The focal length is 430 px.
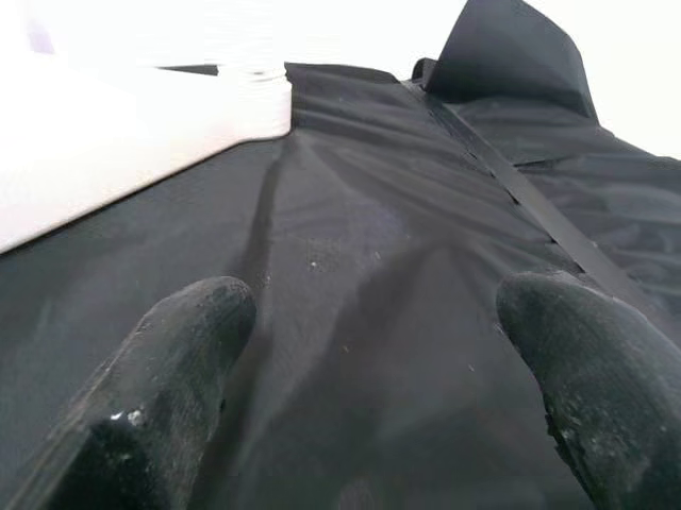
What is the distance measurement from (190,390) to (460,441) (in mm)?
81

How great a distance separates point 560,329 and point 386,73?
47.0 cm

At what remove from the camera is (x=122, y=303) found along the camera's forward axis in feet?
0.532

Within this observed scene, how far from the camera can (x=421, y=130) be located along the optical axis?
358 millimetres

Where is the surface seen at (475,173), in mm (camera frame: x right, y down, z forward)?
(92, -52, 293)

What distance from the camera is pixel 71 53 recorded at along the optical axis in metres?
0.443

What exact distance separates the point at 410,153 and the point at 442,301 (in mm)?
167

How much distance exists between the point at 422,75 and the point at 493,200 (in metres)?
0.289

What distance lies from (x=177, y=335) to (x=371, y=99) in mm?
390

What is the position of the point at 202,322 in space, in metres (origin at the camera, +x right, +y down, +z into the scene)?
(-0.024, 0.013, 0.076)

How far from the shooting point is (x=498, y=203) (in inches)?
10.11

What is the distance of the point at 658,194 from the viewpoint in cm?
27.0

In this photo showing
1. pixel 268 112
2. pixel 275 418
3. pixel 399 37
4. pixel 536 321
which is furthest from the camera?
pixel 399 37

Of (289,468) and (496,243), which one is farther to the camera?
(496,243)

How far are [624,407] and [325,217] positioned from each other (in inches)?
6.98

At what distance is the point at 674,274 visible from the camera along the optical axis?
204 mm

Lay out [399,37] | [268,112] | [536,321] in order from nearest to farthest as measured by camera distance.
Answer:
[536,321] → [268,112] → [399,37]

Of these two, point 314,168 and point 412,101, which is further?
point 412,101

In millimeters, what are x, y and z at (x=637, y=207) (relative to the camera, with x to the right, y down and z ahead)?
(179, -26, 257)

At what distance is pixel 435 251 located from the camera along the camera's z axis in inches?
8.11

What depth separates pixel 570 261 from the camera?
8.16 inches

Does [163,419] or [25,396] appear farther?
[25,396]

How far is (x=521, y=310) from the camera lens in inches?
3.66
